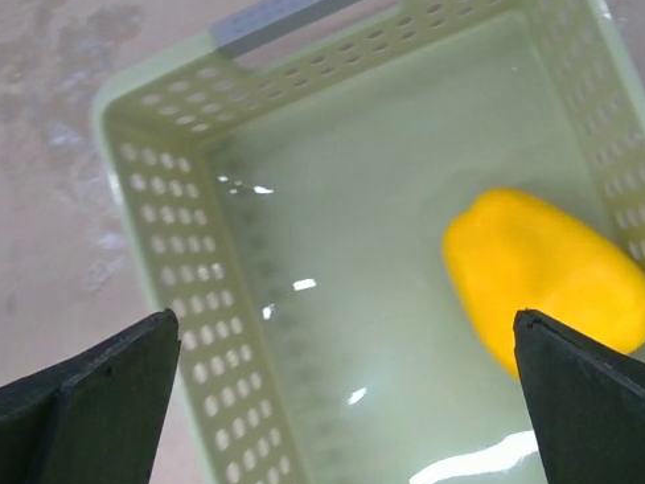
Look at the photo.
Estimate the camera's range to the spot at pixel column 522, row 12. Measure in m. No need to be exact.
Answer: 0.28 m
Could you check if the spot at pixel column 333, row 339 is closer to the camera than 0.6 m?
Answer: yes
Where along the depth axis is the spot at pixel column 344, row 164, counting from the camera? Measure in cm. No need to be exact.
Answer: 31 cm
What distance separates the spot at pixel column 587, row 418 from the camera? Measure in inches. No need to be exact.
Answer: 4 in
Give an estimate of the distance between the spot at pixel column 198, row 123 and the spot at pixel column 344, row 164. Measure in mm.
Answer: 78 mm
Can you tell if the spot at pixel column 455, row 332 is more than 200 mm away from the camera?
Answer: yes
